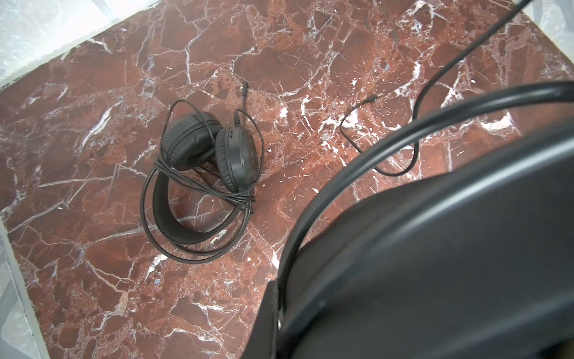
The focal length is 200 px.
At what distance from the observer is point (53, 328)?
341 millimetres

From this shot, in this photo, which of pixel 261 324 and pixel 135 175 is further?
pixel 135 175

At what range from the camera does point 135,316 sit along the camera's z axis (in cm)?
34.3

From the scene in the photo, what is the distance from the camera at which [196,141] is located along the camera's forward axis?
298mm

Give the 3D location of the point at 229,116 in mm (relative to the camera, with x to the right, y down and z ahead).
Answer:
(-113, -116, 404)

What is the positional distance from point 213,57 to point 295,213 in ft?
1.153

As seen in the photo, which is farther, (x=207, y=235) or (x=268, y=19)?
(x=268, y=19)

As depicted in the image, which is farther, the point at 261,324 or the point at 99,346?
the point at 99,346

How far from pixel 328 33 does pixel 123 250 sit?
0.570 m

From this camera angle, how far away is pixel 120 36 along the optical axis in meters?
0.439

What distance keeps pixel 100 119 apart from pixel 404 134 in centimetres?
54.6

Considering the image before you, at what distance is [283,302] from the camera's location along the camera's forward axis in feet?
0.253

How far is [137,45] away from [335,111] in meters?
0.446

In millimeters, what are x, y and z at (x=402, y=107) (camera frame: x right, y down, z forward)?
(235, -133, 404)

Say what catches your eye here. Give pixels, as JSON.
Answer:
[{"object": "held headset", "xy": [435, 248]}]

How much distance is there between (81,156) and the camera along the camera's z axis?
15.48 inches

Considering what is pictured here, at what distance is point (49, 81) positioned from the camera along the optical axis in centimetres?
42.2

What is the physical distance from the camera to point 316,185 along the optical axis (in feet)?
1.243
